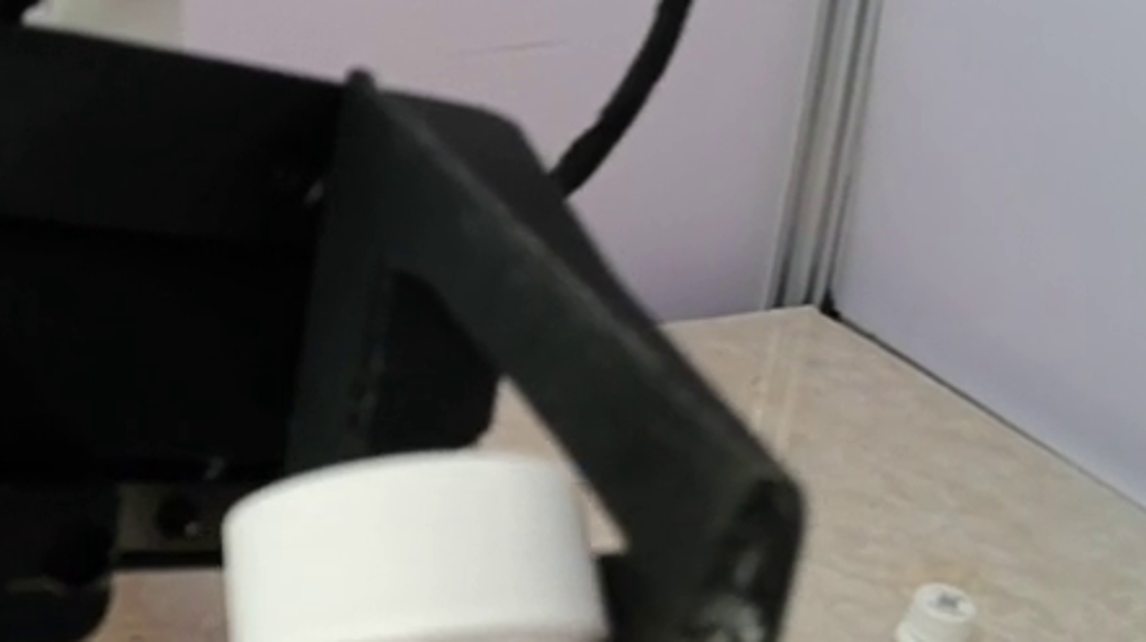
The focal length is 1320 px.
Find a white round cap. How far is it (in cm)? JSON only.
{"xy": [401, 550], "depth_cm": 8.6}
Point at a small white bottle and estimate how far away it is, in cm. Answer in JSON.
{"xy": [933, 632], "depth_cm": 48.7}
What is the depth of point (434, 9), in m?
0.75
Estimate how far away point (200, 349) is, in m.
0.15
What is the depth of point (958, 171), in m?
0.82
